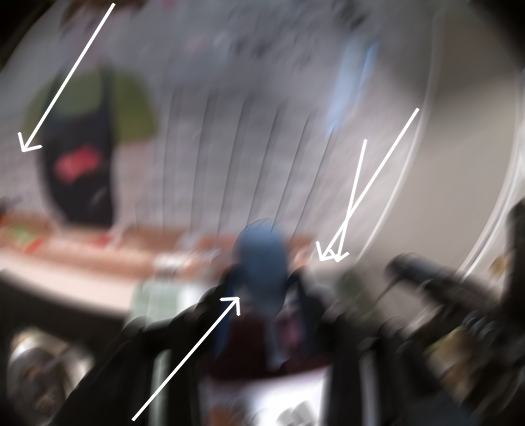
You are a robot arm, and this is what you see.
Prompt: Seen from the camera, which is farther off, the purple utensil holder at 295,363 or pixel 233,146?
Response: pixel 233,146

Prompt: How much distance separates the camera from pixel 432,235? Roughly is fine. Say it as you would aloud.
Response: twenty-five centimetres

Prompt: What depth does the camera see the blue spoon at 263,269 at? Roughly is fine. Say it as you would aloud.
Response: ten centimetres

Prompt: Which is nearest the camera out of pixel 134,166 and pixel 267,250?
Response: pixel 267,250

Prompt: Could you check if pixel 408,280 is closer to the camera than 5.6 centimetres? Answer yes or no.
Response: no

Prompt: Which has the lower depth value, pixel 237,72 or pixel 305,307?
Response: pixel 305,307

